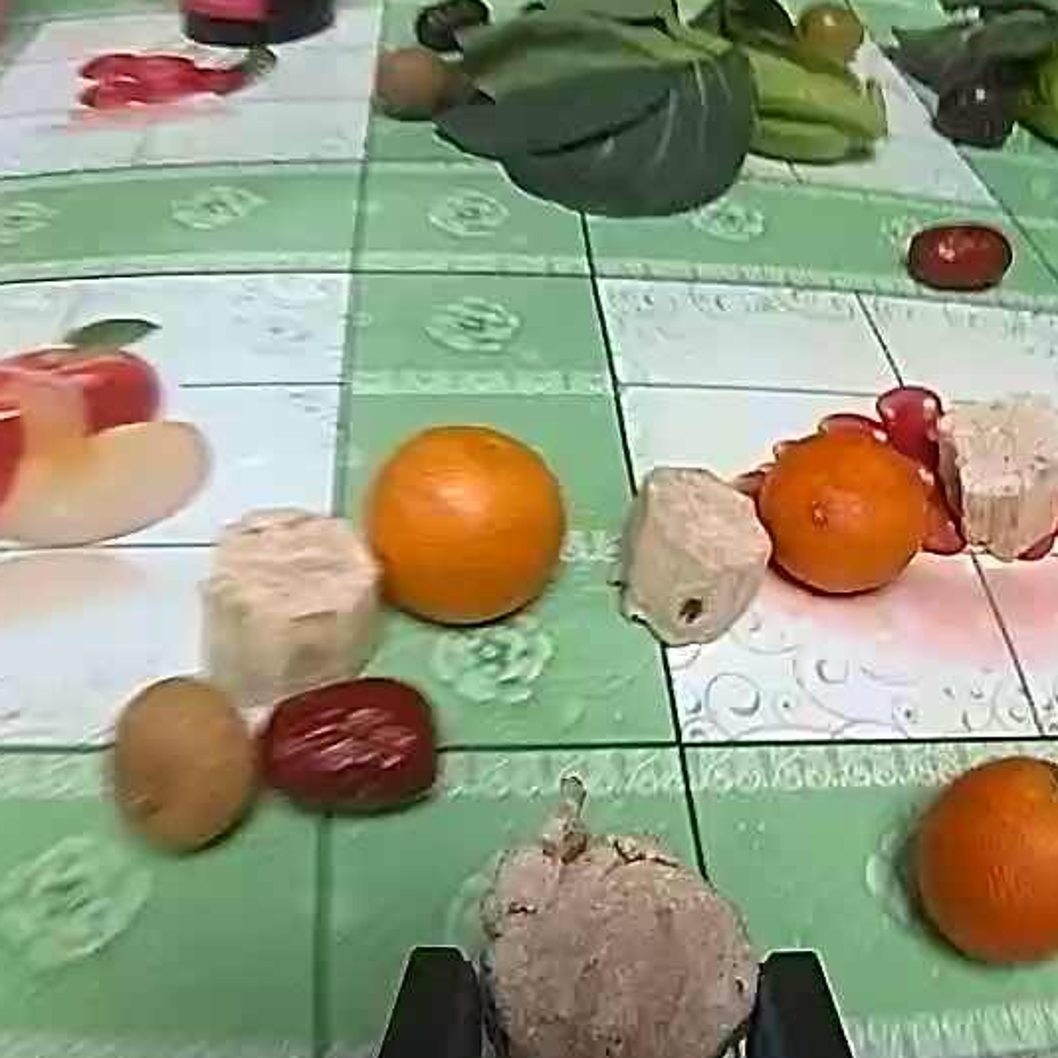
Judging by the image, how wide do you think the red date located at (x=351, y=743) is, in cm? 2.7 cm.
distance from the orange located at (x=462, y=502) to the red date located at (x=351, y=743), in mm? 45 mm.
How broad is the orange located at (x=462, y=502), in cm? 3.3 cm.
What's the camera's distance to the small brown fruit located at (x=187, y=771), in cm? 16.8 cm.
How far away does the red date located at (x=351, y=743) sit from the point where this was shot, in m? 0.178 m.
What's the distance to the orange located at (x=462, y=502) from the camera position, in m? 0.197 m.
